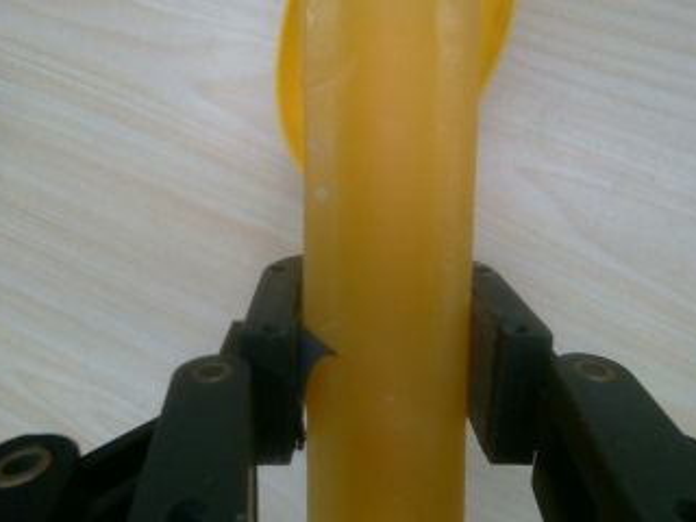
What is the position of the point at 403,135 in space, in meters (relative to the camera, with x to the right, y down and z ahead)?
(0.009, -0.020, 0.076)

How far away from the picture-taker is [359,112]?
0.251 feet

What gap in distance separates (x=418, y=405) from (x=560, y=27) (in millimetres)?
187

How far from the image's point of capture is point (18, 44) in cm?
23.4

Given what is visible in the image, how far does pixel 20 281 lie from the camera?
0.247m

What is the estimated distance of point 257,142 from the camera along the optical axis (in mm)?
222

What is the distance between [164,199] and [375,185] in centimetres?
18.2

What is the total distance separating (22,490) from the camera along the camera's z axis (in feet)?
0.166

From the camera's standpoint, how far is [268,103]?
0.721 ft

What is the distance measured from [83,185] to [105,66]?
6.1cm

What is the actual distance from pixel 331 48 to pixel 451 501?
0.082m

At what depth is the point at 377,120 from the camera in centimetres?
7.6

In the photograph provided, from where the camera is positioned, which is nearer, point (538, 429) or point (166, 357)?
point (538, 429)

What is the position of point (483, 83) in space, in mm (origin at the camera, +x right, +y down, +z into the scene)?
(57, -75, 202)

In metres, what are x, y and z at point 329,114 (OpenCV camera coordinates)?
(-0.003, -0.024, 0.079)

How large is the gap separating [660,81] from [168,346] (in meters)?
0.253

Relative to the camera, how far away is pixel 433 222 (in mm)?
79

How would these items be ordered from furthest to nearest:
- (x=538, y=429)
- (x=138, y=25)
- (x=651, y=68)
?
1. (x=138, y=25)
2. (x=651, y=68)
3. (x=538, y=429)

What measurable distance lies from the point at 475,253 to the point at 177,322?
150mm

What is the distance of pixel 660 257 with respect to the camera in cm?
20.3

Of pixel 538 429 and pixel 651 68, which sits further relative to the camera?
pixel 651 68

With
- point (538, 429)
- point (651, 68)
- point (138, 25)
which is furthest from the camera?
point (138, 25)

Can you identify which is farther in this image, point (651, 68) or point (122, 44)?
point (122, 44)
